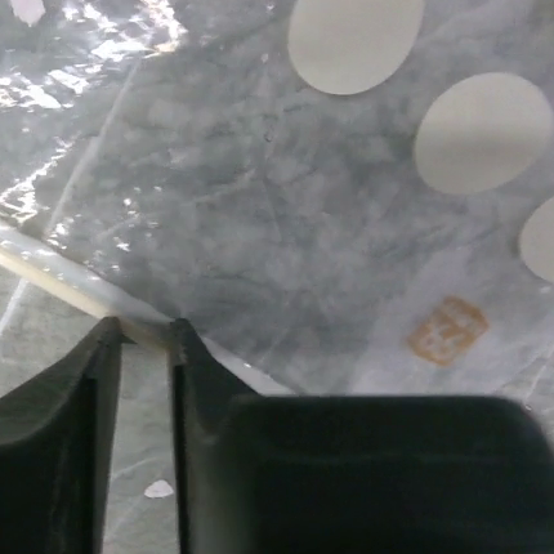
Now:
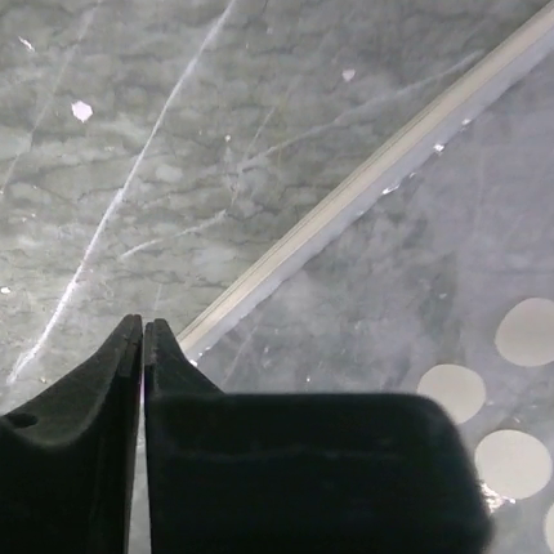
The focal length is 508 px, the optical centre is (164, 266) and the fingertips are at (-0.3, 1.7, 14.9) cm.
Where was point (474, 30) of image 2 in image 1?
out of view
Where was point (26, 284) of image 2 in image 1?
out of view
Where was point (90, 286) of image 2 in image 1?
[54, 278]
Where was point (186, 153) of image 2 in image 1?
[196, 79]
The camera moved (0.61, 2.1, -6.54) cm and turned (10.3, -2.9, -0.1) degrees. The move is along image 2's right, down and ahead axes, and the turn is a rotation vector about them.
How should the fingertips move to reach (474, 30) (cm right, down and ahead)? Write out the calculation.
Match in image 1: out of view, so can't triangulate
Depth by eye ≈ 17.5 cm
Right of the camera ≈ 10.9 cm
Down from the camera ≈ -8.3 cm
Offset = (right, down, depth) - fingertips = (10.9, -8.3, 17.5) - (-0.3, 1.7, 14.9) = (11.2, -10.0, 2.6) cm
Between the fingers? no
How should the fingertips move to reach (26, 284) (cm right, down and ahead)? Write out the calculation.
Match in image 1: out of view, so can't triangulate
Depth by eye ≈ 20.9 cm
Right of the camera = (x - centre x) · depth / focal length = (26 - 164) · 20.9 / 508 = -5.7 cm
Down from the camera = (y - centre y) · depth / focal length = (284 - 266) · 20.9 / 508 = 0.7 cm
Offset = (right, down, depth) - fingertips = (-5.7, 0.7, 20.9) - (-0.3, 1.7, 14.9) = (-5.4, -1.0, 6.0) cm
Between the fingers? no
